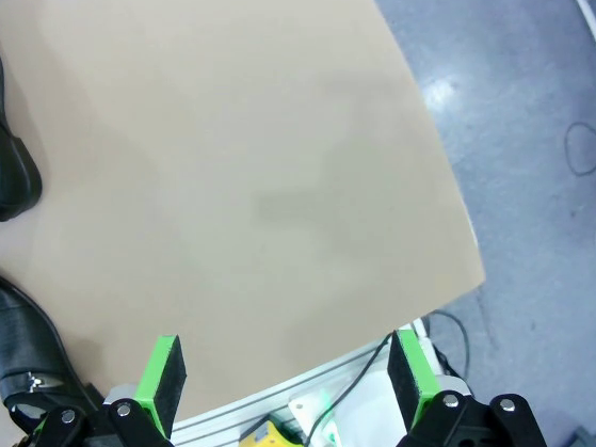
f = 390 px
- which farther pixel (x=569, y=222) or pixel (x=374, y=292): pixel (x=569, y=222)
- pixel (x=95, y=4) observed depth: 32.7 cm
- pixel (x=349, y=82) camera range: 36.8 cm
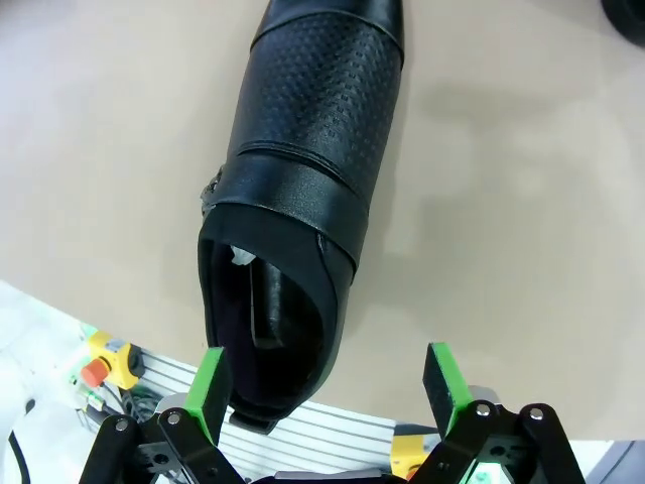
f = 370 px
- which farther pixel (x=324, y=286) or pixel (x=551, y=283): pixel (x=551, y=283)
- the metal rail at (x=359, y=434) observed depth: 46.6 cm
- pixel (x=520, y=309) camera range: 21.5 cm
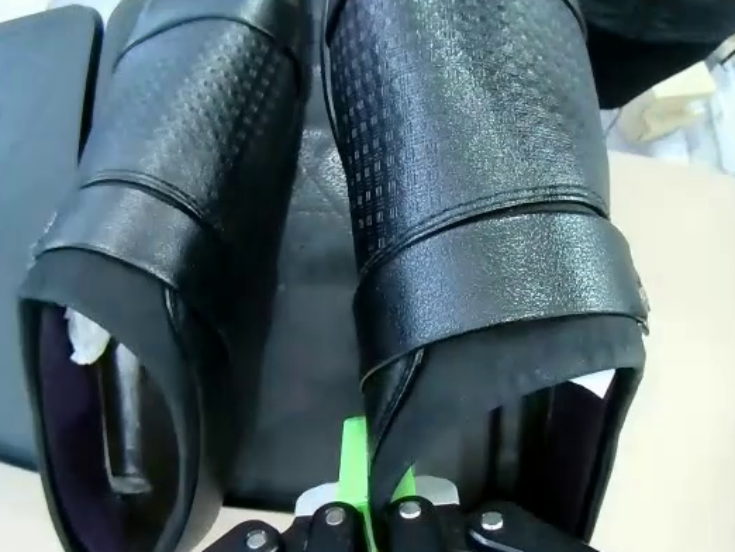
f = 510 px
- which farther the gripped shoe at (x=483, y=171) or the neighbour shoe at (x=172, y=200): the neighbour shoe
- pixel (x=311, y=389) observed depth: 22.9 cm
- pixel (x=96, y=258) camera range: 12.5 cm
